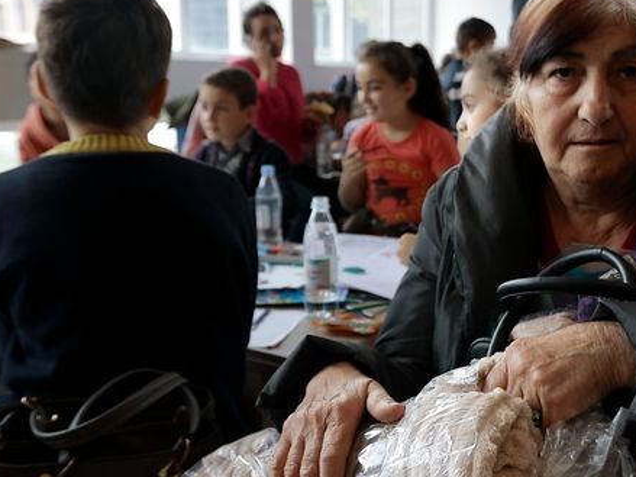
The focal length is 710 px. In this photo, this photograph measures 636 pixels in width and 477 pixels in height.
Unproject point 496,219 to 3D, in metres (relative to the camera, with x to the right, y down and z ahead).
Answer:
(0.25, -0.03, 0.96)

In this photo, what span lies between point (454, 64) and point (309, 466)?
16.6ft

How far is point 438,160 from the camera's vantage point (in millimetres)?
2668

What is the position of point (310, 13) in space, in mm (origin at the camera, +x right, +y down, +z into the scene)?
(-68, -2402, 7576)

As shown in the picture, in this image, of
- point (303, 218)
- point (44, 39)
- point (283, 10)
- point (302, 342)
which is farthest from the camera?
point (283, 10)

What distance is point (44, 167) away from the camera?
120 cm

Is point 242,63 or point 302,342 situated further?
point 242,63

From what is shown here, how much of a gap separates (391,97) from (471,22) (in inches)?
64.1

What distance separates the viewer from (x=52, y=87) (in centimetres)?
130

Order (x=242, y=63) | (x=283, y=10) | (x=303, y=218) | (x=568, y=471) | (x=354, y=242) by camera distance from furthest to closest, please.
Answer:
(x=283, y=10), (x=242, y=63), (x=303, y=218), (x=354, y=242), (x=568, y=471)

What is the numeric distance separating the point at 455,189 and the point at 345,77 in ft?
17.5

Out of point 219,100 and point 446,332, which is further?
point 219,100

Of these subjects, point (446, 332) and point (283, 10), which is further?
point (283, 10)

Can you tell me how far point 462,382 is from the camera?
727 mm

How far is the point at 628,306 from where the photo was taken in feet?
2.31

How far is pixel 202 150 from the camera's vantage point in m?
2.90

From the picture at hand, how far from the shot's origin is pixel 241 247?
1320 millimetres

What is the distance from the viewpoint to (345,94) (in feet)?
17.4

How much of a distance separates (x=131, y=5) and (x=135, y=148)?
26 cm

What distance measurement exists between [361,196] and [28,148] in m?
1.25

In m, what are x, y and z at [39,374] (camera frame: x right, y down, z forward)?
(-0.45, 0.22, 1.24)

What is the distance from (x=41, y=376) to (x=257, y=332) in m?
0.48

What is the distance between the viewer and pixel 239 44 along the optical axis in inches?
284
